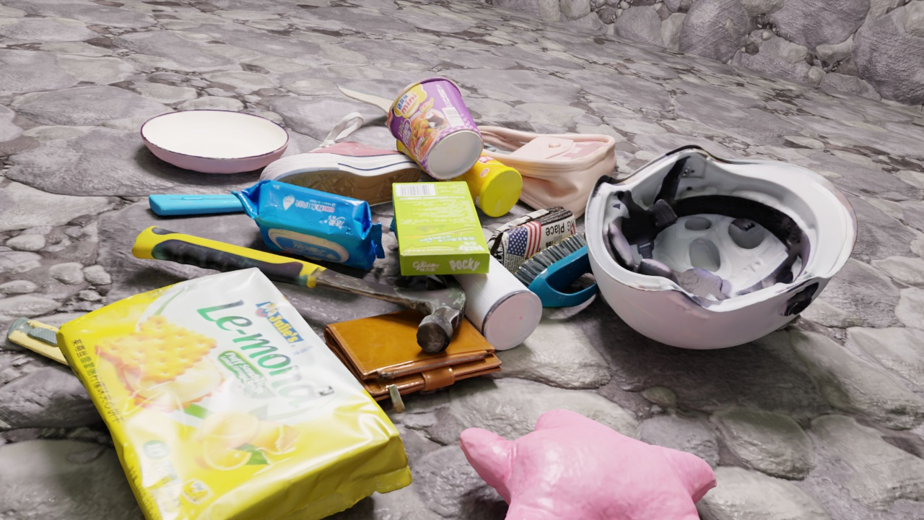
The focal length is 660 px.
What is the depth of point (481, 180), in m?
0.92
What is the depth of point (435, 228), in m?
0.67
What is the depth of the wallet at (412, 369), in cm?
58.9
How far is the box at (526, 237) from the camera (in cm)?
79.0
